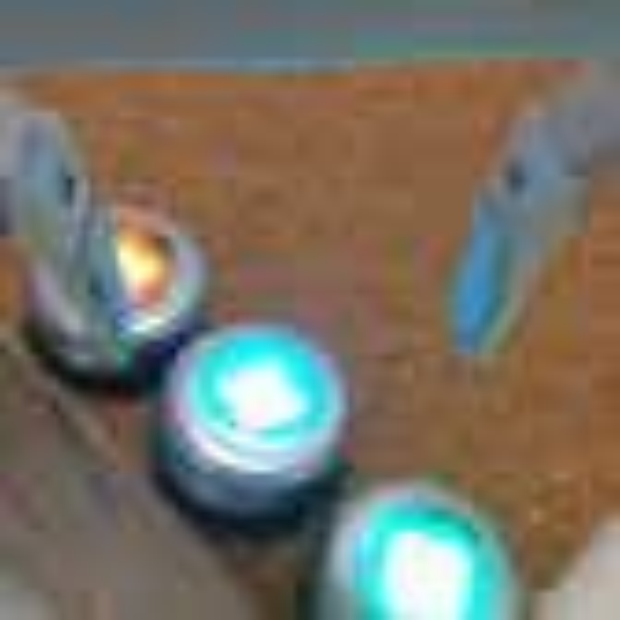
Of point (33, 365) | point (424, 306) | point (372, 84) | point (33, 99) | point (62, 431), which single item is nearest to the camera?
point (33, 365)

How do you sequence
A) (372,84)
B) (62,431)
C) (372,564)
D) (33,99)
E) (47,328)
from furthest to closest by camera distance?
(372,84)
(33,99)
(62,431)
(47,328)
(372,564)

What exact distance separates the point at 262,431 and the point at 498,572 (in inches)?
3.46

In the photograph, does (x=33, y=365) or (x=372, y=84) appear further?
(x=372, y=84)

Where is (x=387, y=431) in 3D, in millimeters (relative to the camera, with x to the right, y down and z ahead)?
(28, 49, 313)

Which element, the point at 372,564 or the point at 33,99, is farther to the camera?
the point at 33,99

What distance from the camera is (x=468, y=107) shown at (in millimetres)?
453

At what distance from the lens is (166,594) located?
1.154 feet

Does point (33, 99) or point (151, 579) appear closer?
point (151, 579)

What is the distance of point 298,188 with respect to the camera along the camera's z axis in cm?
39.0

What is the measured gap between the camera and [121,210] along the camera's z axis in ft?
1.028

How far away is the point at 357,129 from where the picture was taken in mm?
425

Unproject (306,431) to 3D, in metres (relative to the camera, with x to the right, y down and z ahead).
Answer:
(-0.004, 0.041, 0.264)

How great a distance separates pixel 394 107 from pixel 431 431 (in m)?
0.208

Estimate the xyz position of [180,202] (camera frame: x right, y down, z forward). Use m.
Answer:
(-0.065, -0.052, 0.372)

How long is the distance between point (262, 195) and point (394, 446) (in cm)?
14.6

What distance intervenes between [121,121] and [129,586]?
9.41 inches

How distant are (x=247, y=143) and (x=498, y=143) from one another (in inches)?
5.58

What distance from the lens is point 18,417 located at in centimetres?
37.6

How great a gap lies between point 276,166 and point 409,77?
118mm

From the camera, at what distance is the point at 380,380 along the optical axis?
0.328 meters

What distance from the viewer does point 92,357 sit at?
0.287 meters

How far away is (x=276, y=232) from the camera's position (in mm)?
370
